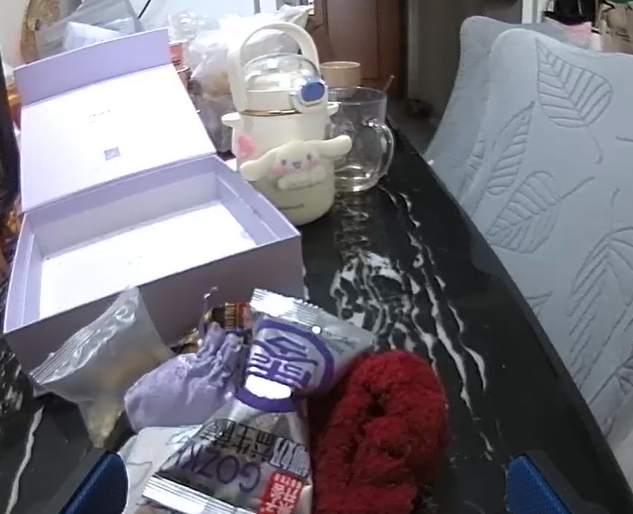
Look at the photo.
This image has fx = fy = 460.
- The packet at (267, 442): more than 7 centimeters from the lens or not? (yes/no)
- yes
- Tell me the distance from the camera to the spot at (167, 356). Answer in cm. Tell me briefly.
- The depth of the spot at (167, 356) is 26.6 centimeters.
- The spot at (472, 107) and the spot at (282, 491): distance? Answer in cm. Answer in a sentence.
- Measured point to point, the spot at (472, 107) and the spot at (282, 491) are 93.5 centimeters apart.
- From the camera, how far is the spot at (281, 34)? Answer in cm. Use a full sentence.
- The camera's distance to the spot at (281, 34) comes out to 41.4 centimeters.
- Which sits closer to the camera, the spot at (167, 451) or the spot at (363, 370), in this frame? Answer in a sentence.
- In the depth comparison of the spot at (167, 451) and the spot at (363, 370), the closer one is the spot at (167, 451).
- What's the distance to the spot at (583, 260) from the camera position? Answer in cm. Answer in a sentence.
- The spot at (583, 260) has a depth from the camera of 39.7 centimeters.
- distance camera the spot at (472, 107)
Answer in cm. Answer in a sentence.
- The spot at (472, 107) appears at a camera distance of 92.4 centimeters.
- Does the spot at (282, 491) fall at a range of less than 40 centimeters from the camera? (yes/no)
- yes
